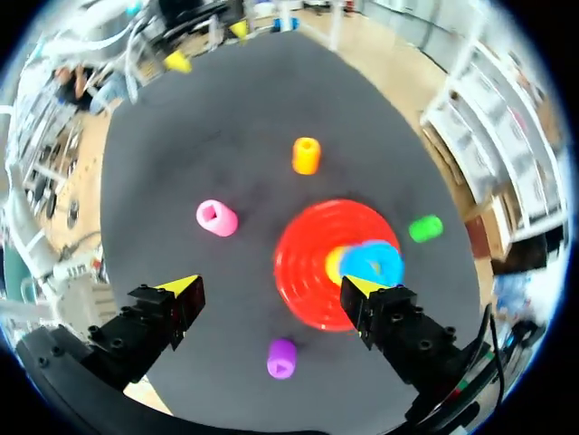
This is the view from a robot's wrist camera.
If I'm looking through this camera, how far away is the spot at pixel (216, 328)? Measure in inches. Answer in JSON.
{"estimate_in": 9}

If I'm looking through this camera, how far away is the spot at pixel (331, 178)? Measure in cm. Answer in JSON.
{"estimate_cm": 27}

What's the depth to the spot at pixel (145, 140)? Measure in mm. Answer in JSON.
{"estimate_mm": 320}

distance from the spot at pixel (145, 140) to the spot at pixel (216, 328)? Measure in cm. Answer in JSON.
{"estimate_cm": 39}

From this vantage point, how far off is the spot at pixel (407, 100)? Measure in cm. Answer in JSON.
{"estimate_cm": 120}

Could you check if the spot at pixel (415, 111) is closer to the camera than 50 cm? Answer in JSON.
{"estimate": false}

